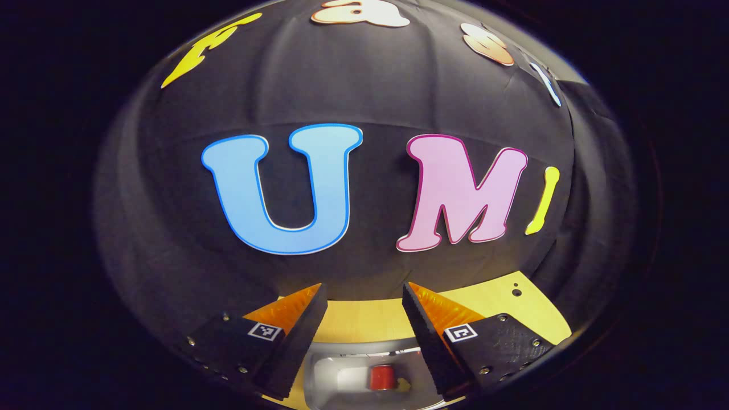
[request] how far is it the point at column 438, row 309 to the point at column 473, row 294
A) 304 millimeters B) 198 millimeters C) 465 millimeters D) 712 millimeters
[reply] D
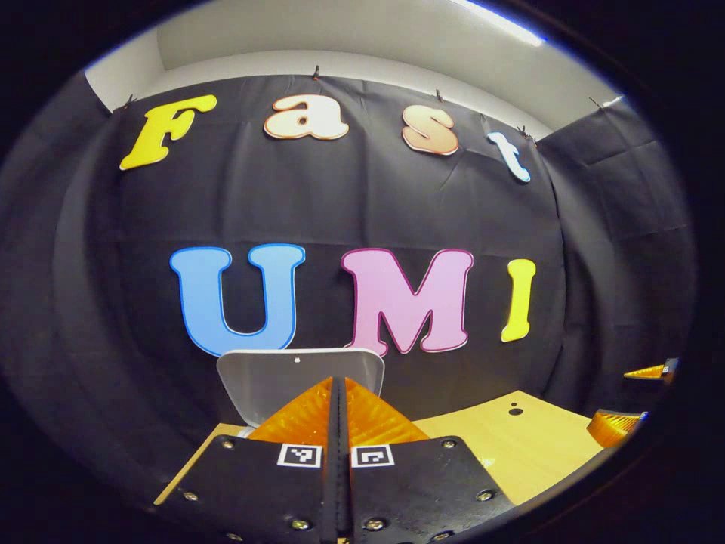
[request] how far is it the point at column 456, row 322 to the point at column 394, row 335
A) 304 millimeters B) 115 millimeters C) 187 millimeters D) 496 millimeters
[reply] C
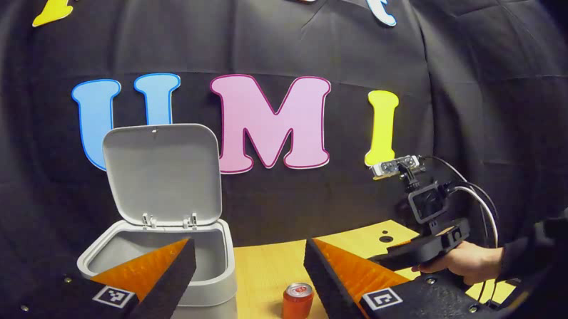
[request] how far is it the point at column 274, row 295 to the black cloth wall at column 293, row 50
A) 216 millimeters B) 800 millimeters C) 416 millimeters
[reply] B
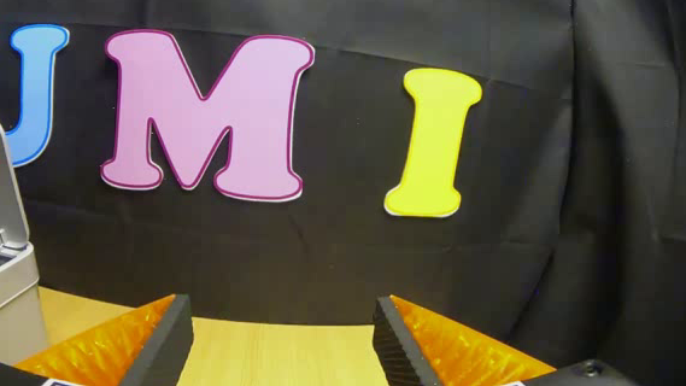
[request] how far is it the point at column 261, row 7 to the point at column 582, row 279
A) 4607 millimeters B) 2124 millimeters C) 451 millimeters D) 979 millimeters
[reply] D
